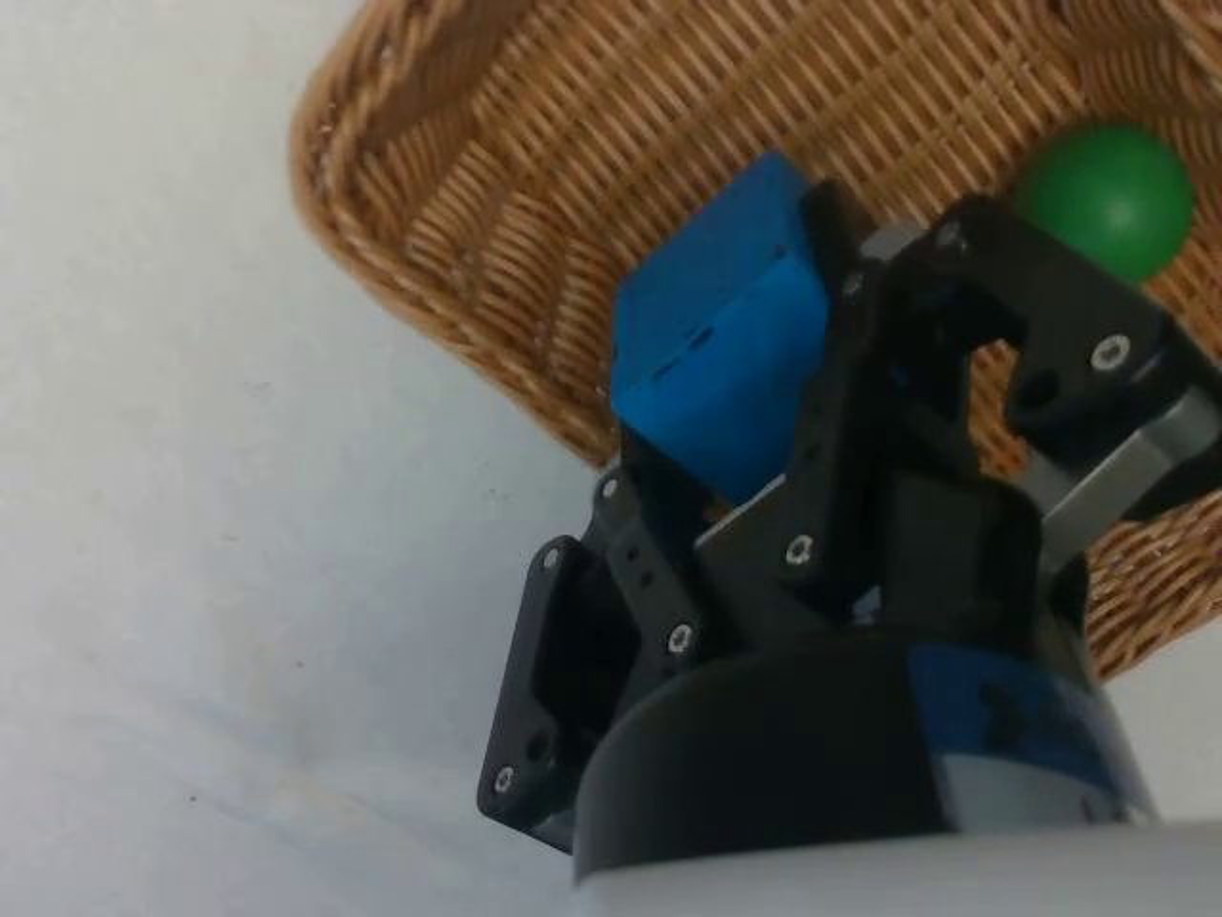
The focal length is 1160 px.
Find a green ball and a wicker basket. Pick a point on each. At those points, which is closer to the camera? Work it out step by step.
Green ball: at (1110, 190), depth ≈ 29.3 cm
Wicker basket: at (499, 153), depth ≈ 32.6 cm
Depths: 29.3 < 32.6
Closer: green ball
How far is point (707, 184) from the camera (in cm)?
33.0
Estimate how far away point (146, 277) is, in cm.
37.1
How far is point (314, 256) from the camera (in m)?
0.36
